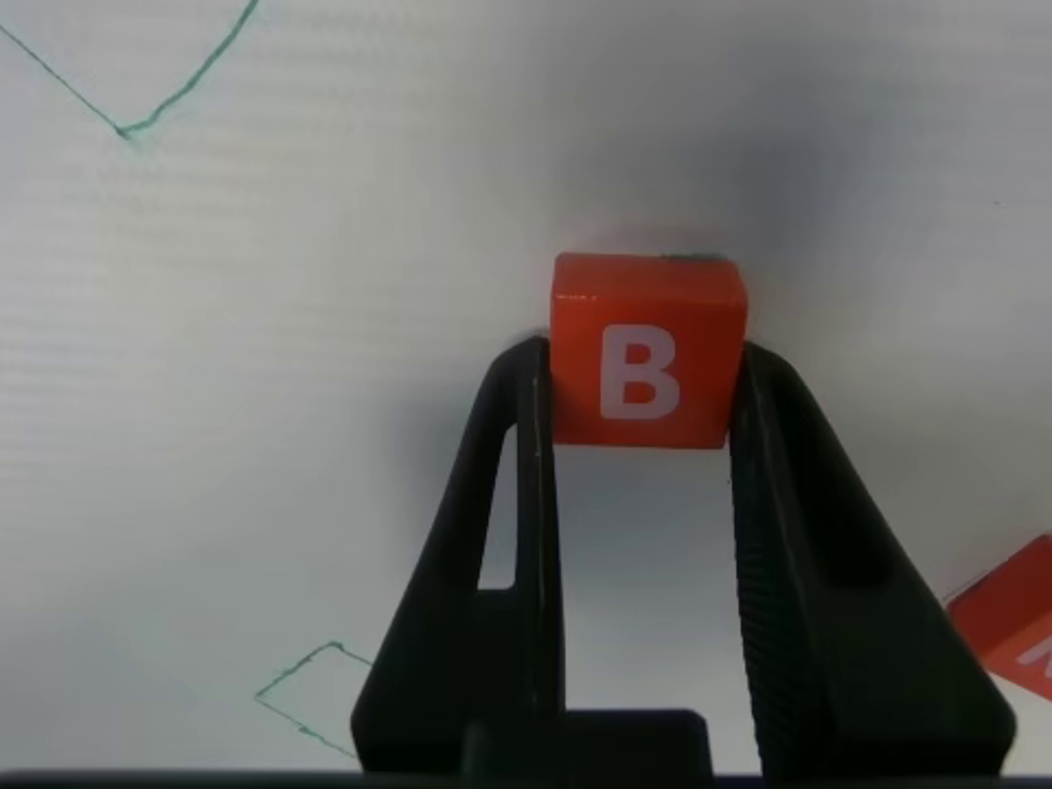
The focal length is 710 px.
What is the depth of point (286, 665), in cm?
18.2
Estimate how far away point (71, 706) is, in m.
0.194
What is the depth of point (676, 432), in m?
0.120
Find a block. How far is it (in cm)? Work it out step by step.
Location: (647, 318)
Endpoints: (551, 347), (740, 355)
Size in the image = √((740 - 551)² + (355 - 347)²) = 189 px
Physical size ≈ 3.0 cm
Depth = focal length × physical size / size in the image = 710 × 3.0 / 189 = 11.3 cm
